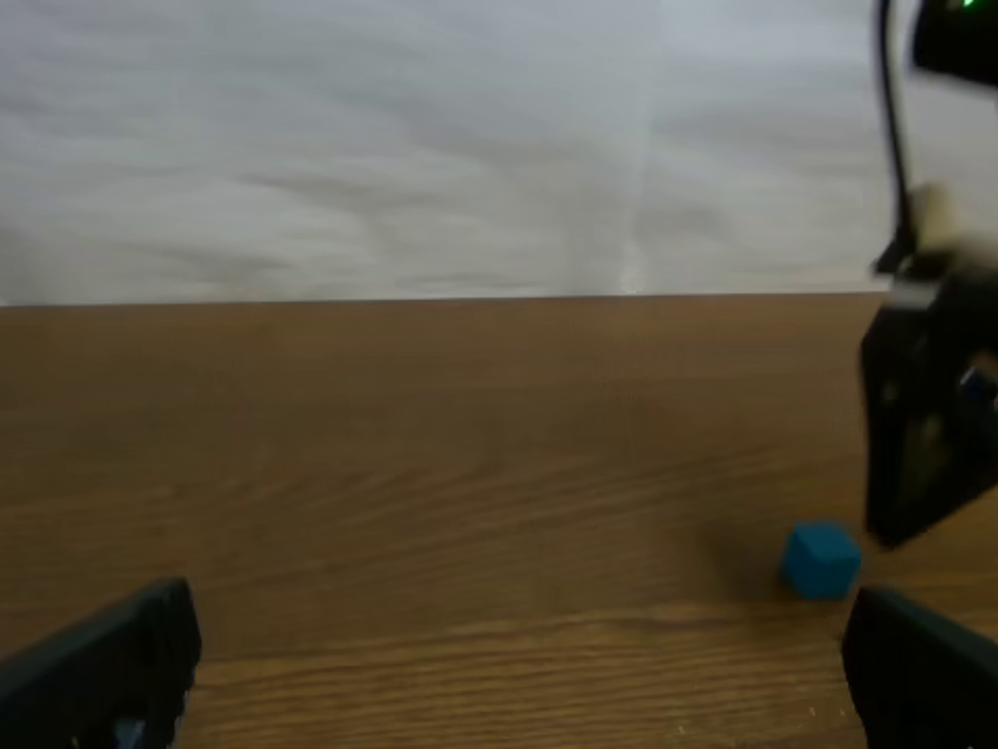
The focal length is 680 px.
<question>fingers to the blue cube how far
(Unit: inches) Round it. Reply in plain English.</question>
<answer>The gap is 11 in.</answer>
